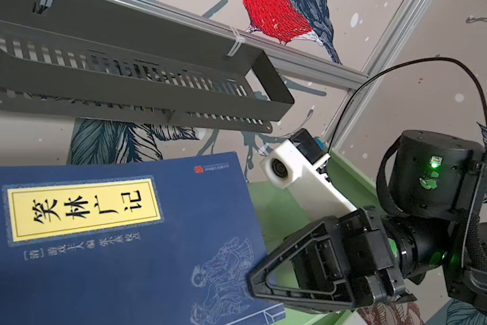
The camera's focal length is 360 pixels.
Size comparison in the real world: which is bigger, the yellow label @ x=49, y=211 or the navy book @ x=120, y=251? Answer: The navy book
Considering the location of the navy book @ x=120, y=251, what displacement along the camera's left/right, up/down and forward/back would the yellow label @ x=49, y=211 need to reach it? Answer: Right 3.8 cm, down 2.5 cm, forward 1.5 cm
